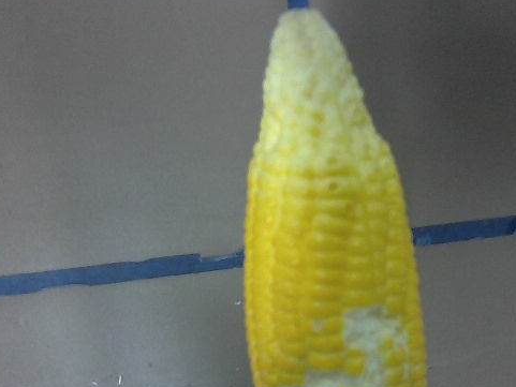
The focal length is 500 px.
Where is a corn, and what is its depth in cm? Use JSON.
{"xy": [335, 318], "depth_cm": 10.4}
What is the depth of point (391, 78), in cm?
24.1
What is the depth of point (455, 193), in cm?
25.4
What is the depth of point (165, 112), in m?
0.236
